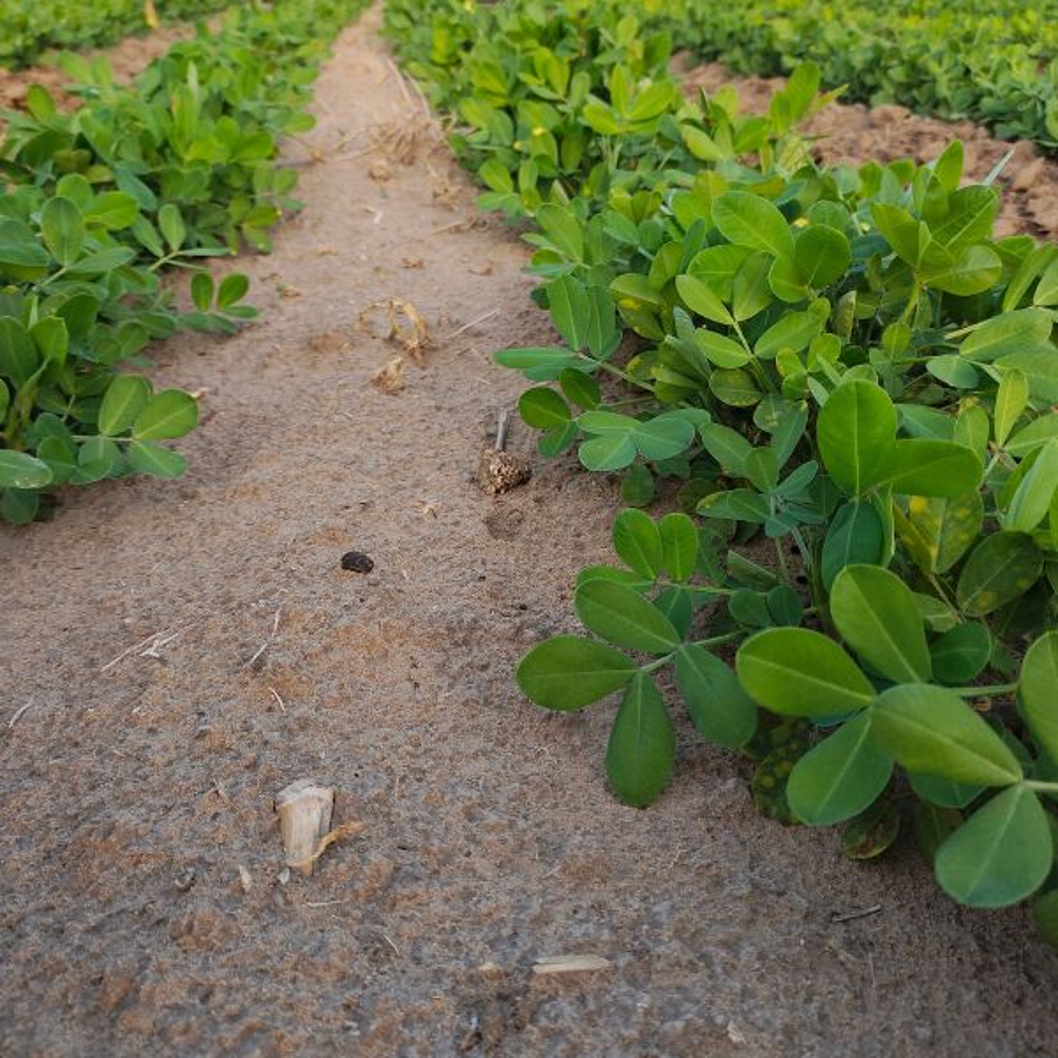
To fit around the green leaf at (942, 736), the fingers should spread 2.3cm.
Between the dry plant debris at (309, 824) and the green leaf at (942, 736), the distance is 22.3cm.
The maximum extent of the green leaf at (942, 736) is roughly 4.4cm.
